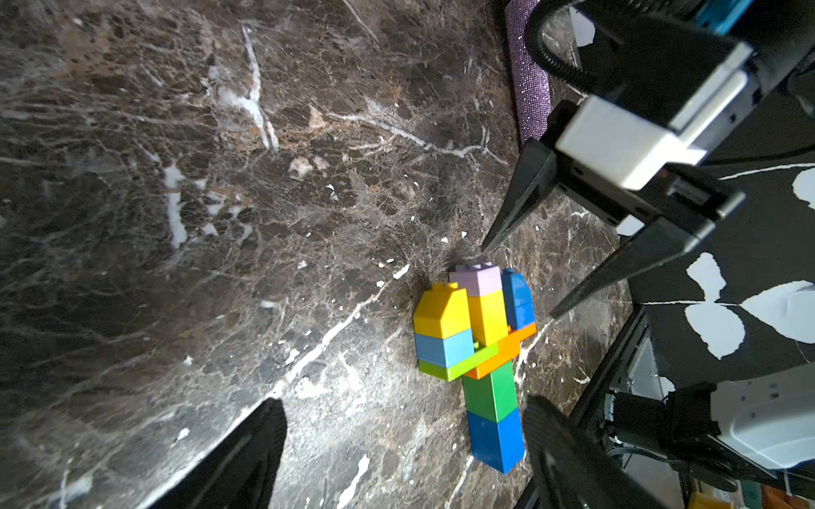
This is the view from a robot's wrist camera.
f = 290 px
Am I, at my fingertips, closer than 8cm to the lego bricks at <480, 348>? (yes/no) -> no
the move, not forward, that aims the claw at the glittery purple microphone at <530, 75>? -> 15.8cm to the right / 10.6cm up
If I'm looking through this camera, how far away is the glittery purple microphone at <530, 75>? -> 34.6cm
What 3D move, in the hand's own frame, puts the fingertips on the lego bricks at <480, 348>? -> 6.5cm to the right / 8.5cm down / 10.9cm forward
